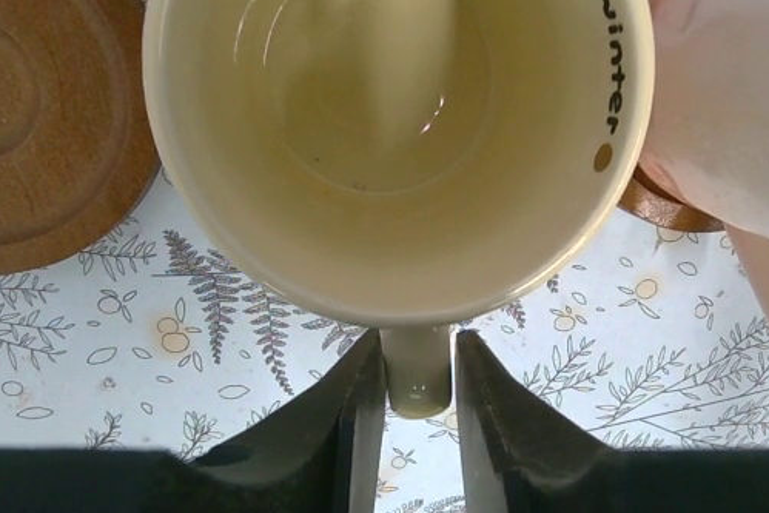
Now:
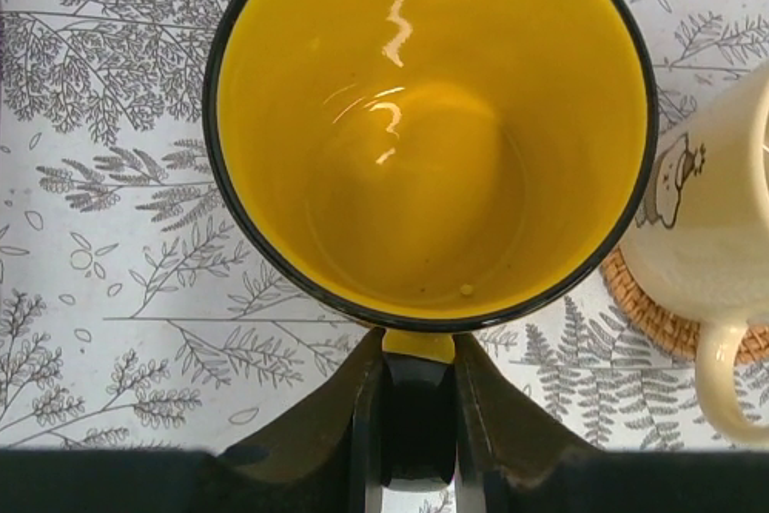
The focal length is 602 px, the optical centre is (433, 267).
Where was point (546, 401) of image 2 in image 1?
[204, 313]
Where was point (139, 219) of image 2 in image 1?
out of view
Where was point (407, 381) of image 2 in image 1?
moved
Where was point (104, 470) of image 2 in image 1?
on the gripper
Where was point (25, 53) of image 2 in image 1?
out of view
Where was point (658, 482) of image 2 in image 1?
on the gripper
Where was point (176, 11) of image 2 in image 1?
out of view
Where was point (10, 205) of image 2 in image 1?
out of view
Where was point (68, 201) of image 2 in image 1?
out of view
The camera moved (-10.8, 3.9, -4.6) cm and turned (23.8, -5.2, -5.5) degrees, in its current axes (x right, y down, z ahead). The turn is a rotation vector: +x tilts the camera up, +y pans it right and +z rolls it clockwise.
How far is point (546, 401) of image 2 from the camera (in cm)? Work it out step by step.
In image 1: (204, 313)
Lens distortion: small
With the camera's turn undone = (204, 313) rotated by (-23.8, 5.2, 5.5) degrees = (226, 560)
Parallax in x = 226 − 546 = -320 px
Pixels from centre = 226 − 433 = -207 px
Depth = (focal length × move right − pixels from centre × move ahead) / parallax = (602 × (-10.8) − (-207) × (-4.6)) / (-320) = (-6501.6 − 952.2) / (-320) = -7453.8 / (-320) = 23.3 cm
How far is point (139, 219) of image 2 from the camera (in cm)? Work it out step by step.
In image 1: out of view, so can't triangulate
Depth by eye ≈ 23.2 cm
